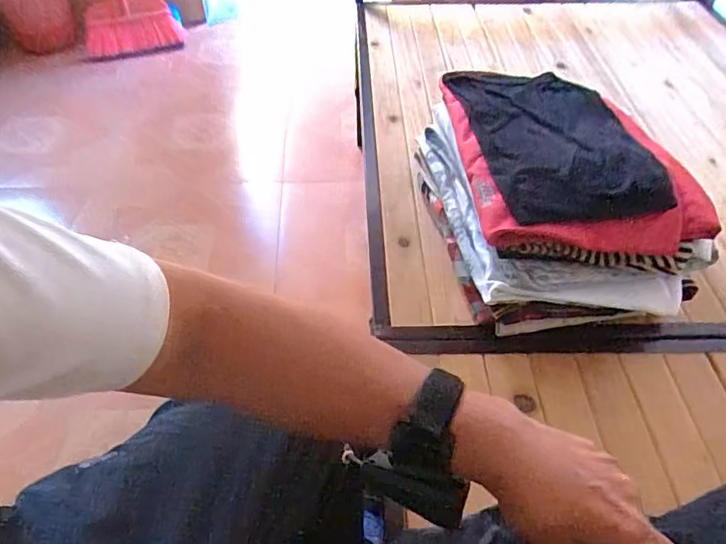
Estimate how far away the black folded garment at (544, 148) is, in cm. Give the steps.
Opposite edges: (443, 75), (676, 205)
Actual size ≈ 30.5 cm
Apparent size = √((676 - 443)² + (205 - 75)²) = 267 px
Focal length ≈ 520 px
Distance from the camera = focal length × actual size / apparent size = 520 × 30.5 / 267 = 59.4 cm
